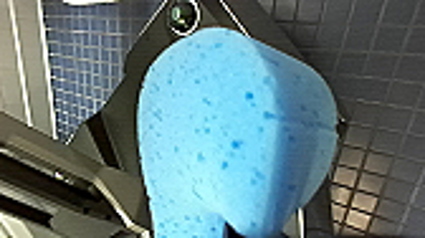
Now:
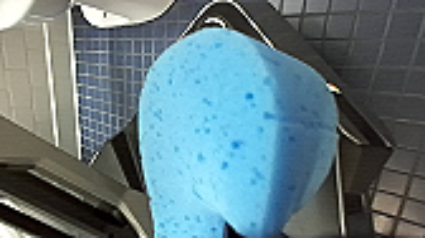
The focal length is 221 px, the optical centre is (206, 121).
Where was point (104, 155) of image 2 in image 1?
[80, 134]
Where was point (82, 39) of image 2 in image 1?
[52, 16]
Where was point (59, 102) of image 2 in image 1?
[29, 84]
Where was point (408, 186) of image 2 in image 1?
[364, 160]
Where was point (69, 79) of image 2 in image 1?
[41, 60]
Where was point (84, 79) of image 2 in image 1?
[57, 60]
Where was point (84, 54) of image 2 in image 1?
[56, 33]
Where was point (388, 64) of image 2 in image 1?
[351, 48]
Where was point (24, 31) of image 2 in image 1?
out of view
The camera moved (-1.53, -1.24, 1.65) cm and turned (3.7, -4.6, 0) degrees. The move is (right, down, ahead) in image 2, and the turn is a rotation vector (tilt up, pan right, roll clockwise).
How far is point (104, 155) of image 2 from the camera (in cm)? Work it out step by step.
Match in image 1: (80, 134)
Lens distortion: small
Without the rotation = (80, 134) rotated by (-3.7, 4.6, 0) degrees = (102, 148)
Disparity in y = 148 - 155 = -7 px, too small to triangulate
Depth by eye ≈ 56.1 cm
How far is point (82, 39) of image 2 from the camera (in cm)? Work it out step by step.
Match in image 1: (52, 16)
Lens distortion: small
Without the rotation = (52, 16) rotated by (-3.7, 4.6, 0) degrees = (81, 38)
Disparity in x = 81 - 82 = -1 px, too small to triangulate
Depth by eye ≈ 101.3 cm
